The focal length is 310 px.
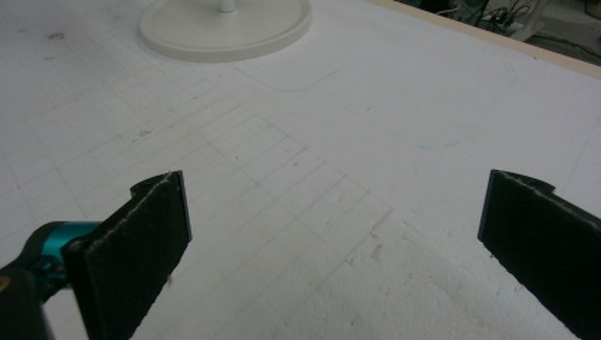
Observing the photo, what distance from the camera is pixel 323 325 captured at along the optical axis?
0.151 metres

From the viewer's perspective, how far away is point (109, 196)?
20.6 cm

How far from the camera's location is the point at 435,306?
0.155 metres

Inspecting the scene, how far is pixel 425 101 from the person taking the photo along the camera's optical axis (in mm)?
269

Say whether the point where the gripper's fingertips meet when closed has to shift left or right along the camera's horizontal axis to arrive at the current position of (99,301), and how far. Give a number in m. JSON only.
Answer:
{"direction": "left", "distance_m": 0.046}

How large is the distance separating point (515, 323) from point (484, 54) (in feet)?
0.901

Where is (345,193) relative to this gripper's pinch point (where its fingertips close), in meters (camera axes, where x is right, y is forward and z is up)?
(0.021, 0.092, -0.009)

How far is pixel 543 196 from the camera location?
0.072 metres

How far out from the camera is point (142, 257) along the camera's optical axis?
2.71 inches

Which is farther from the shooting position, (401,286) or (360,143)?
(360,143)

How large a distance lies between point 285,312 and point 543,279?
11.5 cm

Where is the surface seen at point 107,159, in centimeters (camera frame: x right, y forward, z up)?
(-14.4, 22.9, 0.8)

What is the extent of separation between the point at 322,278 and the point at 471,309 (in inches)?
2.99

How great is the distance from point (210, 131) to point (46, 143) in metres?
0.130

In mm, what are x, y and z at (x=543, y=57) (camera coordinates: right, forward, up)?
(252, 316, 116)

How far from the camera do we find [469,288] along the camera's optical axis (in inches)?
6.34

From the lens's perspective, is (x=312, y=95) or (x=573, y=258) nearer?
(x=573, y=258)

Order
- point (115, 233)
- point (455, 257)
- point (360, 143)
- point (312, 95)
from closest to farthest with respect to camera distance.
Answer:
point (115, 233) < point (455, 257) < point (360, 143) < point (312, 95)

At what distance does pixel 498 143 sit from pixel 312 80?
0.543ft

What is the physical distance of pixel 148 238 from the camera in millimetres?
71

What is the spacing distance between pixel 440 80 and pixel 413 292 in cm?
21.1

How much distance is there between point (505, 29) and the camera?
1.678m

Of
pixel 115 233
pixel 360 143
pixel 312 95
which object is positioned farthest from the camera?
pixel 312 95

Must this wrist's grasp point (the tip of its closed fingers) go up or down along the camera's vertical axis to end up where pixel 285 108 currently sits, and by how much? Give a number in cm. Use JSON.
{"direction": "up", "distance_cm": 5.9}

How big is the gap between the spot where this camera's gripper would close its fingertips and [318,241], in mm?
77

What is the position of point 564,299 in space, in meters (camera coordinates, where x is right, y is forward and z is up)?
(0.059, 0.068, -0.029)

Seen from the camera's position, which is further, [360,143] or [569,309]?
[360,143]
